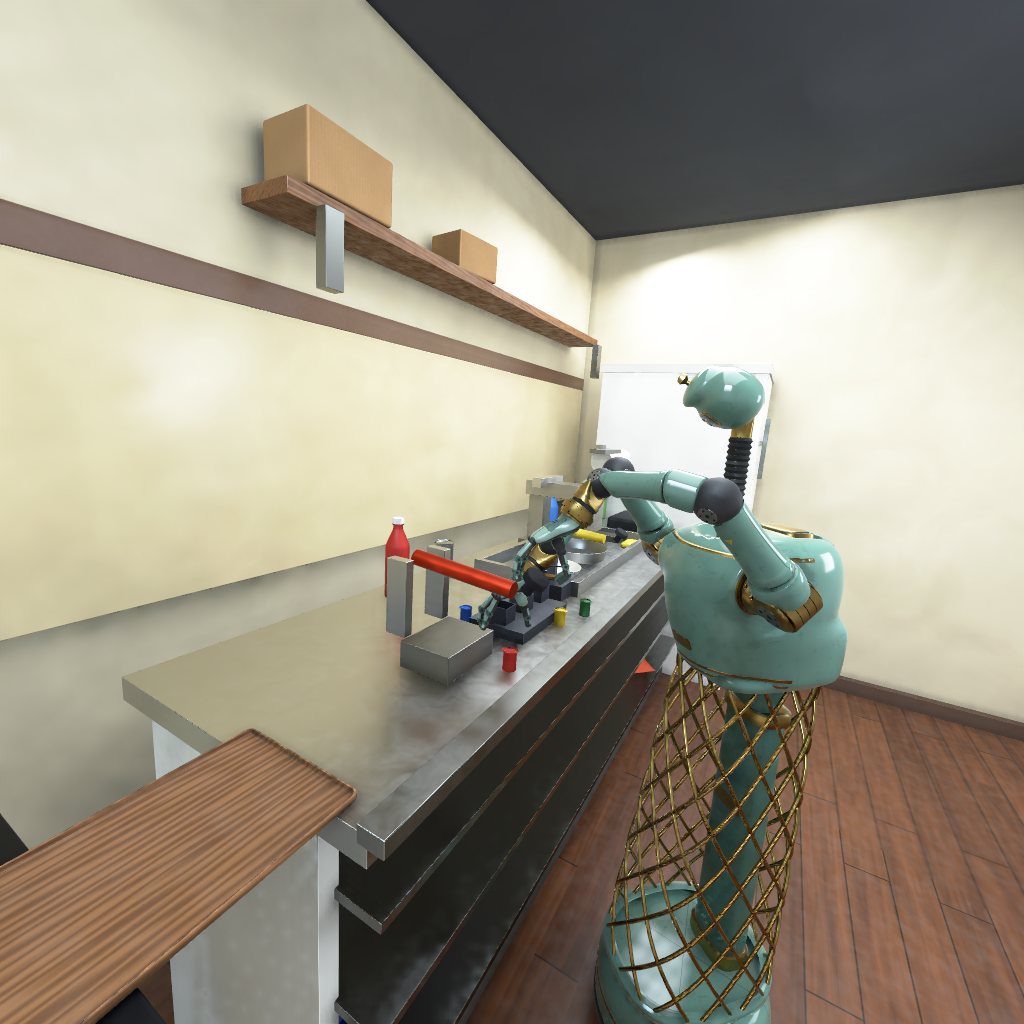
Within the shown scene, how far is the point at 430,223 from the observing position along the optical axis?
1886 millimetres

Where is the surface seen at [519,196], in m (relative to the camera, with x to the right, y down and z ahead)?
(0.037, -1.576, 2.397)

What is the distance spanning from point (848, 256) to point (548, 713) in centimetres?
293.0

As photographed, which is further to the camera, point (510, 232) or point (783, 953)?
point (510, 232)

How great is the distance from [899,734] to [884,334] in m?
2.10

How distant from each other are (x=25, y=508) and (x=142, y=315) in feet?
1.61

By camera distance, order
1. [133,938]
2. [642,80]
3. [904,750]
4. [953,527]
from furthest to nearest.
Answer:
[953,527] → [904,750] → [642,80] → [133,938]

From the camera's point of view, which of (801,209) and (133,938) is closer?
(133,938)

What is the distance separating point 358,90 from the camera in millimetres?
1523

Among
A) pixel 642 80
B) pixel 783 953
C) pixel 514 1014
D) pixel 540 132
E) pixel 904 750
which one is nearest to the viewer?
pixel 514 1014

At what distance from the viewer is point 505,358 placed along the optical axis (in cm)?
249.5

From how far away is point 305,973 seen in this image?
0.76 metres

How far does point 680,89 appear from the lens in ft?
5.89

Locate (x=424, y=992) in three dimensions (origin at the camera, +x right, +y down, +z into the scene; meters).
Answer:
(-0.185, 1.014, 1.012)

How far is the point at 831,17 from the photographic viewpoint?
4.761ft

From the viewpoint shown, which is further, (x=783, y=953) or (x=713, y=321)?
(x=713, y=321)

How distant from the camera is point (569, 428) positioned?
3.36 meters

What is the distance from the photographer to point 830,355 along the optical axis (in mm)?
2711

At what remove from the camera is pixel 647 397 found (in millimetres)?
2772

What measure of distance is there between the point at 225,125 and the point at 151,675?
132.2cm

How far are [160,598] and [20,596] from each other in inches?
10.55

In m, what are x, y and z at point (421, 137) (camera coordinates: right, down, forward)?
(-0.336, -1.390, 1.781)

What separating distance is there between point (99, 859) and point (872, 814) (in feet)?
8.12
